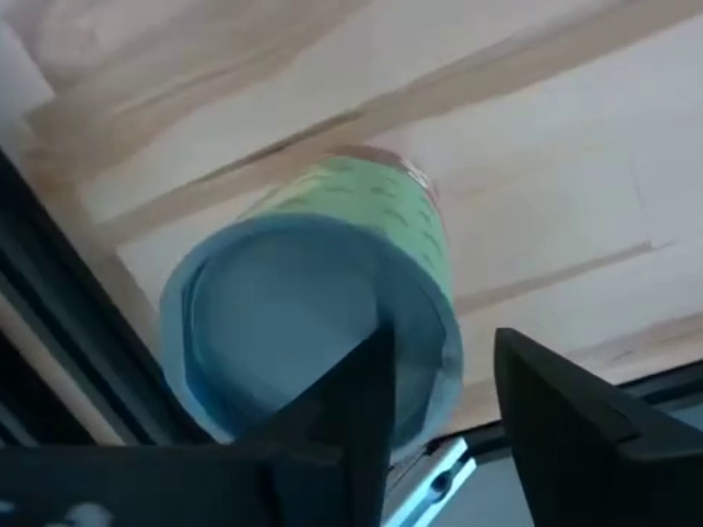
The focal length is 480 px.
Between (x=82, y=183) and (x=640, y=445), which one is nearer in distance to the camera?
(x=640, y=445)

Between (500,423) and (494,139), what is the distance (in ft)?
0.410

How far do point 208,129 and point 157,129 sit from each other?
0.018 meters

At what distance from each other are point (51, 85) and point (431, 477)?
0.205 metres

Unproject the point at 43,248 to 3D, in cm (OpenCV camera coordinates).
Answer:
(-11.5, -0.6, 18.9)

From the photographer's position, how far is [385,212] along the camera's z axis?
3.99 inches

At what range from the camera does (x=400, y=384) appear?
10.3 cm

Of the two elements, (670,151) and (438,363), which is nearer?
(438,363)

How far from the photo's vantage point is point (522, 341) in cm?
9.4

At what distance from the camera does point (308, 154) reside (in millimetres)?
169

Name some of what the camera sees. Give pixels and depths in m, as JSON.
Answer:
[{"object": "black rail", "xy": [13, 293], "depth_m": 0.190}, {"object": "green-label can", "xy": [315, 337], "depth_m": 0.105}]

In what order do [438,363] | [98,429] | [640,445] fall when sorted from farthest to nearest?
[98,429] → [438,363] → [640,445]

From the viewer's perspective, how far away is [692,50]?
5.45 inches

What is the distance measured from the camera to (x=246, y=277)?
102 millimetres

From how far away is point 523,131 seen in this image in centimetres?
15.6

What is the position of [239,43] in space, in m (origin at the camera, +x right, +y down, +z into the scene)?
(-0.036, -0.071, 0.158)

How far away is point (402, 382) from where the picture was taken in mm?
103

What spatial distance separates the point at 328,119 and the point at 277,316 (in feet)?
0.279
